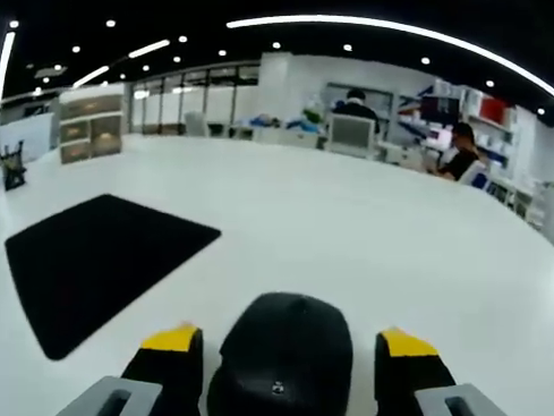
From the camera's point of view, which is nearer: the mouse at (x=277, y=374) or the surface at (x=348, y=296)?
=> The mouse at (x=277, y=374) is nearer.
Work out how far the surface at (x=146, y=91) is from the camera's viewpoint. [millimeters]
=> 5544 mm.
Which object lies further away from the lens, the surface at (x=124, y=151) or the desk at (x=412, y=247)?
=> Probably the surface at (x=124, y=151).
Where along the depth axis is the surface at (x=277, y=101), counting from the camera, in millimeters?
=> It's roughly 4989 mm from the lens.
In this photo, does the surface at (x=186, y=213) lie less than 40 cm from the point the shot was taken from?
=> yep
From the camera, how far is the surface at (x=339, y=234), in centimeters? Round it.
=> That's 26 cm.
